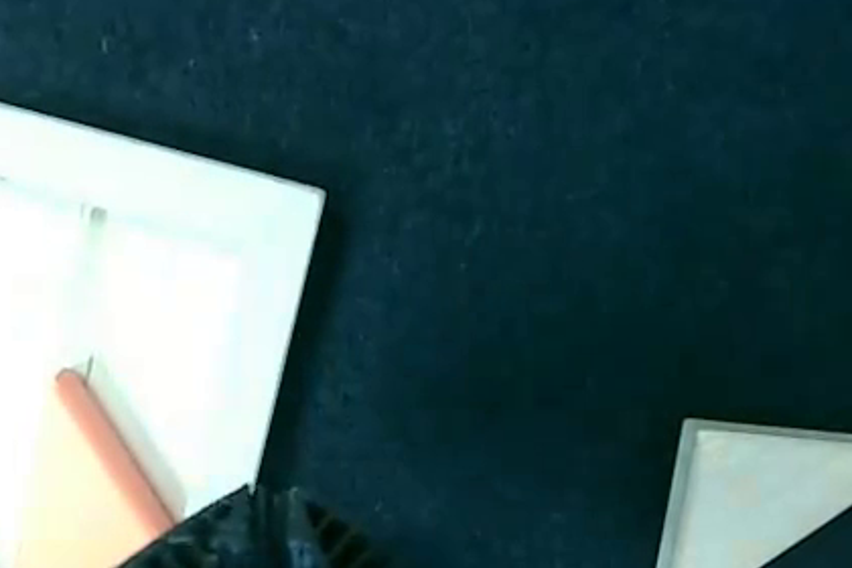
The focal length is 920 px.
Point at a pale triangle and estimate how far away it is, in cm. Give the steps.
Location: (765, 500)
Edge pixels: (709, 421), (794, 547)
Size in pixels = √((794 - 709)² + (547 - 421)²) = 152 px
Real size ≈ 2.4 cm
Distance = focal length · real size / size in pixels = 920 · 2.4 / 152 = 14.5 cm
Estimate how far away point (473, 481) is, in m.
0.154
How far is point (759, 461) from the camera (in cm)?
14.3
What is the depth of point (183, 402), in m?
0.151
